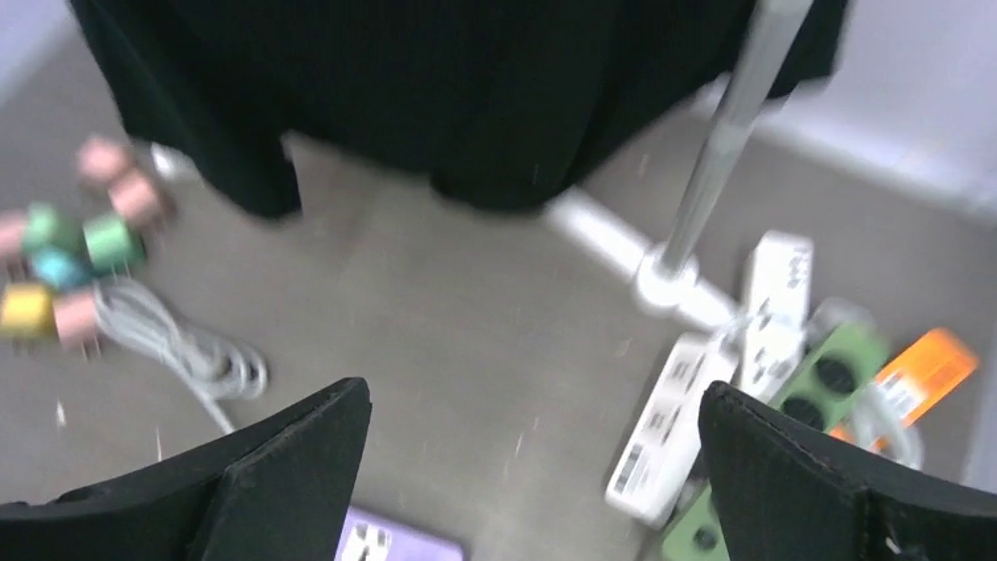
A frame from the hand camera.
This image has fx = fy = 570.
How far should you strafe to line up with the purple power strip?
4.6 in left
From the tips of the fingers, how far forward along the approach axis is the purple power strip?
About 2.6 in
